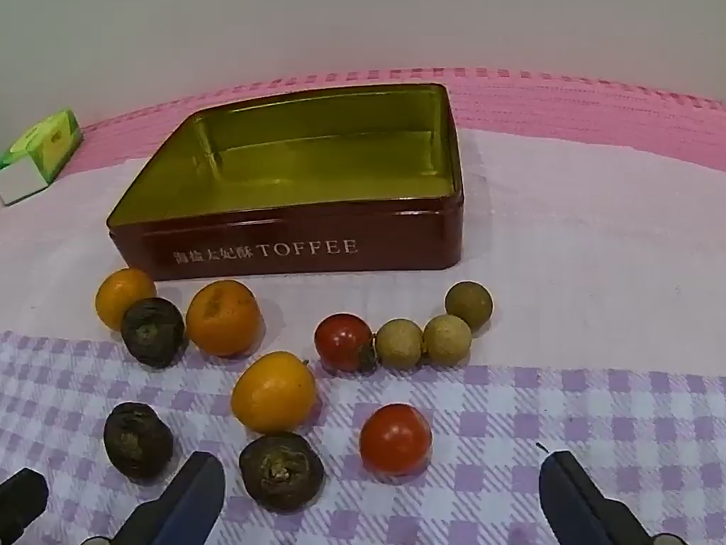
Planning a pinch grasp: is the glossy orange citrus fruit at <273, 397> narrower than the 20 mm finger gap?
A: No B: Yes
A: No
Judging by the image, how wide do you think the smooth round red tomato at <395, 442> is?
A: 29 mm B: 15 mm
A: 29 mm
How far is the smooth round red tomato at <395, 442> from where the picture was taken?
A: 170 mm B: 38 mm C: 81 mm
A: 170 mm
